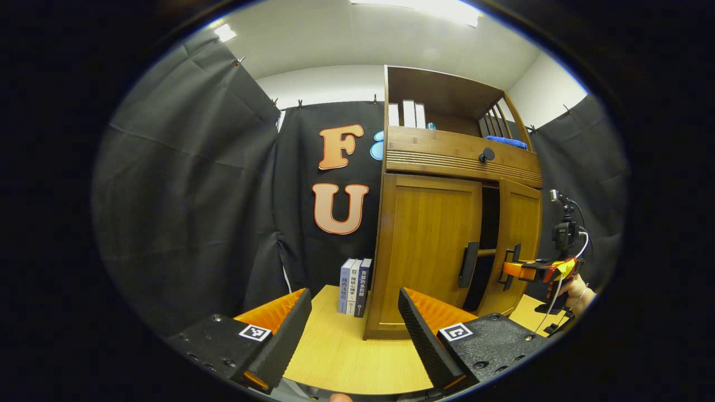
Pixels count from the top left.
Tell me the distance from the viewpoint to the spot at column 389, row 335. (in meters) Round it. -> 0.41 m
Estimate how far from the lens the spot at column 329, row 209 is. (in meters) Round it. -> 1.03 m
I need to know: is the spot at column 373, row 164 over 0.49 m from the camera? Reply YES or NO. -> YES
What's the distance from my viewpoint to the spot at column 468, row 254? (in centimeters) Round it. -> 37 cm
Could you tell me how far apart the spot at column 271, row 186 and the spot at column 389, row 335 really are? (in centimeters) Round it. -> 102 cm
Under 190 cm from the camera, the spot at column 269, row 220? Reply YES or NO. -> YES
